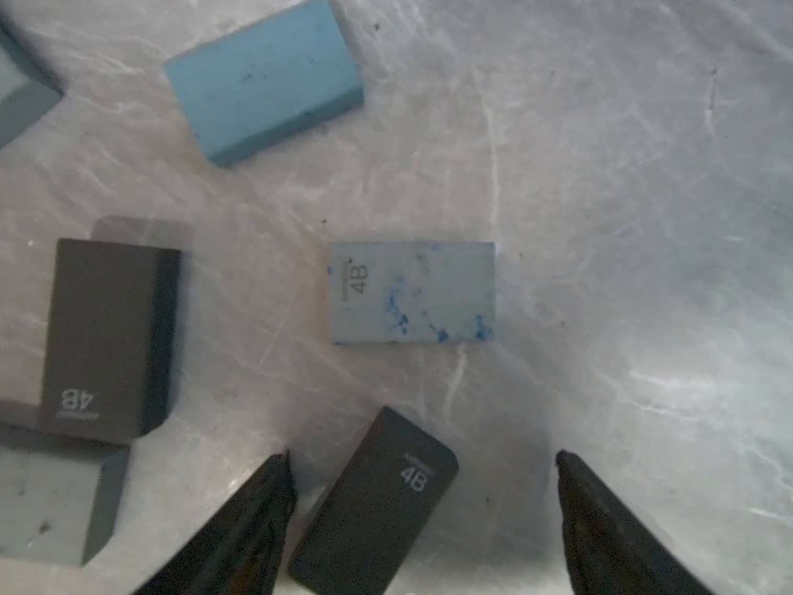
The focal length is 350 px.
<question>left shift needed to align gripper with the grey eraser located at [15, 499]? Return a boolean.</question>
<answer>True</answer>
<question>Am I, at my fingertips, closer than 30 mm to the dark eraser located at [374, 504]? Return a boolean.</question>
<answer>True</answer>
